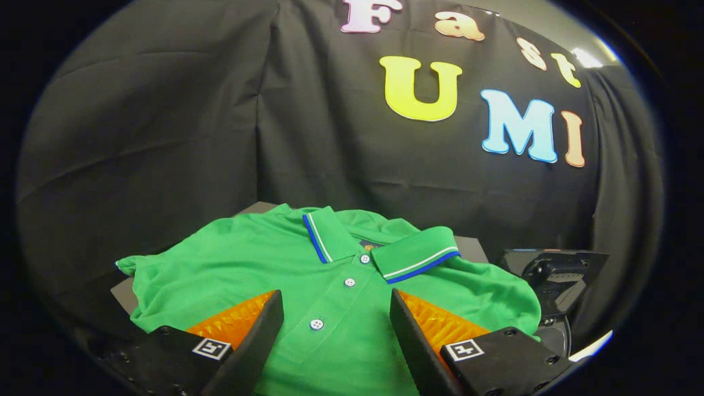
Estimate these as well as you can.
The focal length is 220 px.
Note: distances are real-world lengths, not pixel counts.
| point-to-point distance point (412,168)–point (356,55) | 0.56 meters |
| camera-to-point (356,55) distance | 0.70 meters |
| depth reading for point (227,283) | 0.16 meters |
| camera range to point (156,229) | 0.44 meters |
